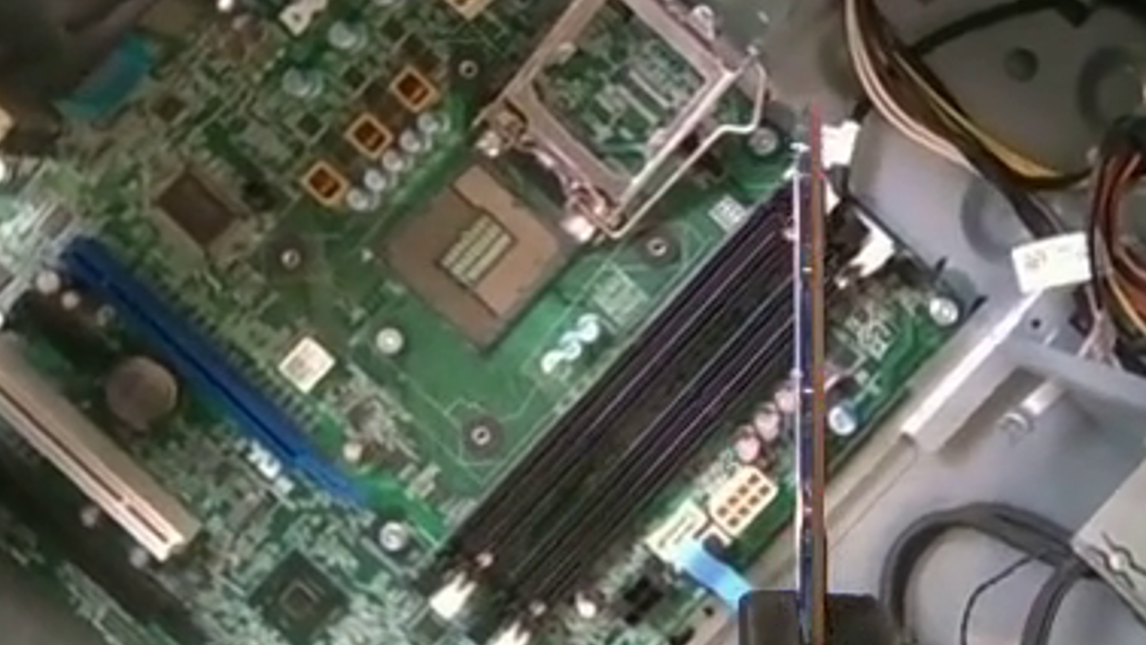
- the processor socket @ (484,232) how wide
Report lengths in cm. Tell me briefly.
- Best guess: 4.1cm.
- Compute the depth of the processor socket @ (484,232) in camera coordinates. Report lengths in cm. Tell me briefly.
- Roughly 34.9cm from the viewpoint.
